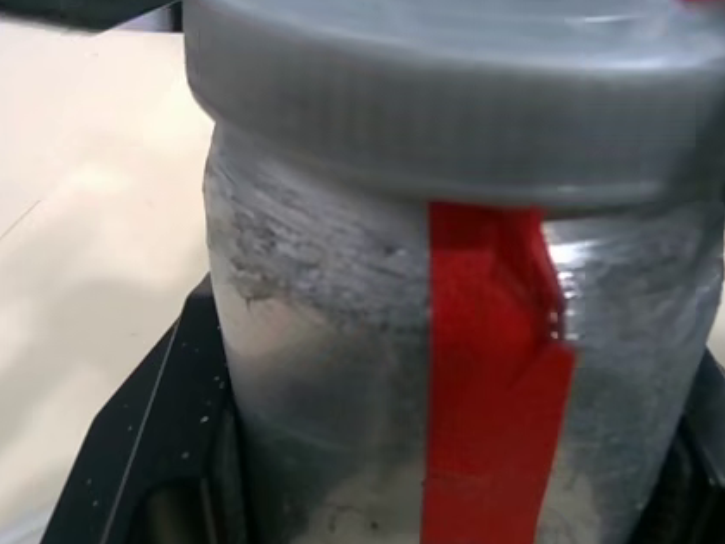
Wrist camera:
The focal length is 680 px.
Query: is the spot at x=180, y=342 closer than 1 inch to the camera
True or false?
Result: False.
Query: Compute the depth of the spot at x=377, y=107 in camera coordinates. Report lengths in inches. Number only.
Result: 2
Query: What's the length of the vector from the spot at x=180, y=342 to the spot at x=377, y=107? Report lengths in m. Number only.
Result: 0.03
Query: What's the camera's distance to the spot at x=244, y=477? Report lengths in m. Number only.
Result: 0.07
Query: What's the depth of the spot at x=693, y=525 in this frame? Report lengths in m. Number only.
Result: 0.06
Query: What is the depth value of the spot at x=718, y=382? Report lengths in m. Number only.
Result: 0.07
